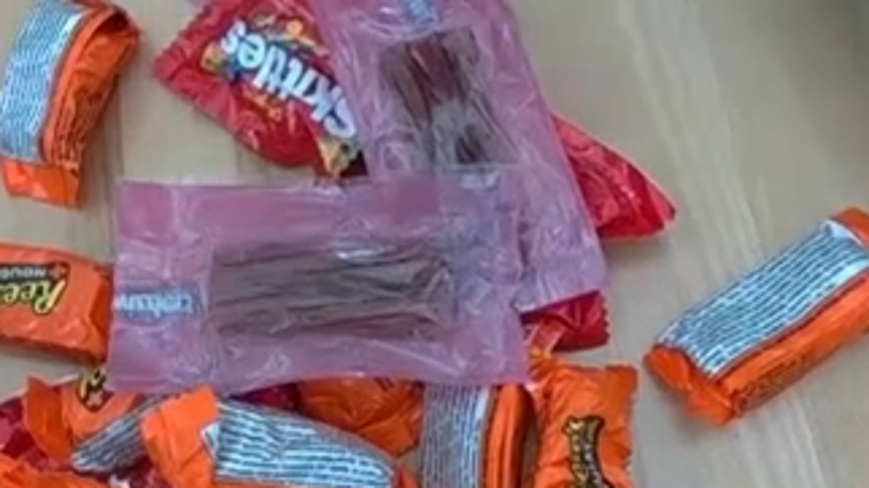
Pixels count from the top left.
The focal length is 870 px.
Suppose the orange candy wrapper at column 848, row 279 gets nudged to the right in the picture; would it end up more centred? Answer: No.
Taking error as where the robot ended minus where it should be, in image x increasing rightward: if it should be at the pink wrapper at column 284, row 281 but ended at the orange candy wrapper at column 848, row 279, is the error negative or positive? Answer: Positive.
